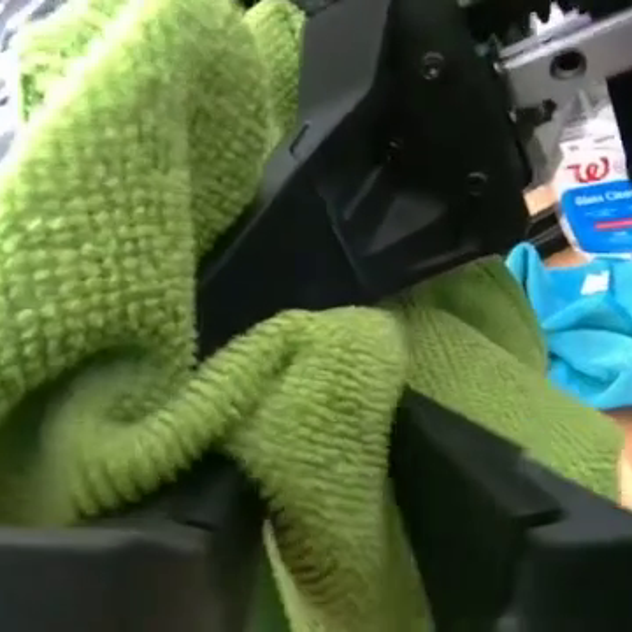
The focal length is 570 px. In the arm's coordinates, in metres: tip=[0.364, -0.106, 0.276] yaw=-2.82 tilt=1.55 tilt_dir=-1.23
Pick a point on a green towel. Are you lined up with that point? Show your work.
Green towel: pixel (315, 376)
Spot straight below the gripper: (327, 421)
Offset right in the picture ≈ 0.007 m (measured in the arm's xy plane; from this camera angle, the point appears left of the landing spot)
Offset up in the picture ≈ -0.022 m (measured in the arm's xy plane; from this camera angle, the point appears above the landing spot)
Picture right, in the arm's axes = (cos(yaw), sin(yaw)) = (cos(-2.82), sin(-2.82)) = (-0.949, -0.316)
Picture up, in the arm's axes = (-sin(yaw), cos(yaw)) = (0.316, -0.949)
Move = offset right × picture right + offset up × picture up = 0.007 × (-0.949, -0.316) + (-0.022) × (0.316, -0.949) = (-0.014, 0.019) m
Target = tip + move = (0.364, -0.106) + (-0.014, 0.019) = (0.350, -0.087) m
Length of the move = √((-0.014)² + 0.019²) = 0.024 m
Lined up (within 0.02 m)? 0.024 ≥ 0.02, so no
